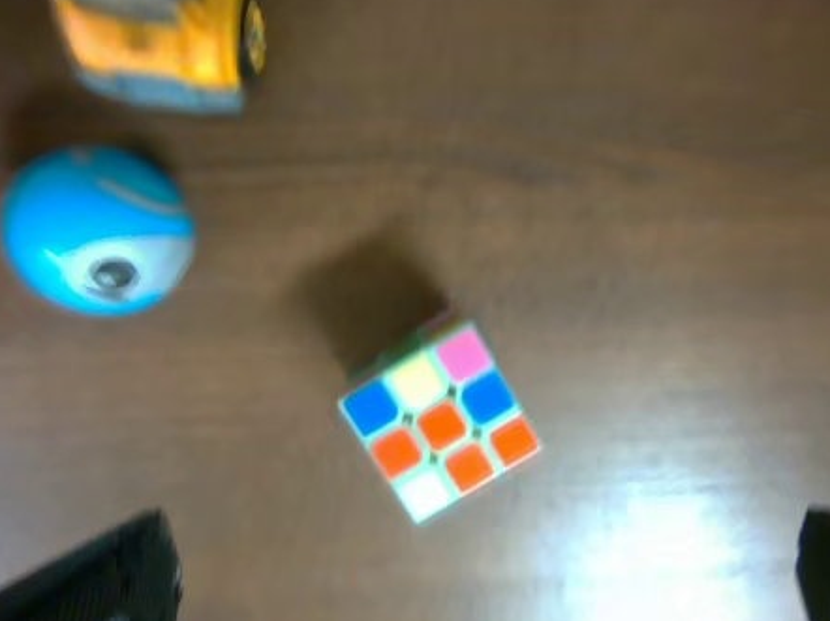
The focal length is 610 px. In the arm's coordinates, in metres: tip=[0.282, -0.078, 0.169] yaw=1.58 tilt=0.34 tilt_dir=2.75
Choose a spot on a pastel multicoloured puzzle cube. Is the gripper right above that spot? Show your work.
Pastel multicoloured puzzle cube: pixel (432, 411)
Where the gripper would land: (425, 381)
Error right in the picture ≈ 0.002 m
Error up in the picture ≈ -0.011 m
Picture right, in the arm's axes = (cos(yaw), sin(yaw)) = (cos(1.58), sin(1.58)) = (-0.009, 1.000)
Picture up, in the arm's axes = (-sin(yaw), cos(yaw)) = (-1.000, -0.009)
Move = error right × picture right + error up × picture up = 0.002 × (-0.009, 1.000) + (-0.011) × (-1.000, -0.009) = (0.011, 0.002) m
New position = tip + move = (0.282, -0.078) + (0.011, 0.002) = (0.293, -0.076) m
Length of the move = √(0.011² + 0.002²) = 0.011 m
Lined up (within 0.02 m)? 0.011 < 0.02, so yes
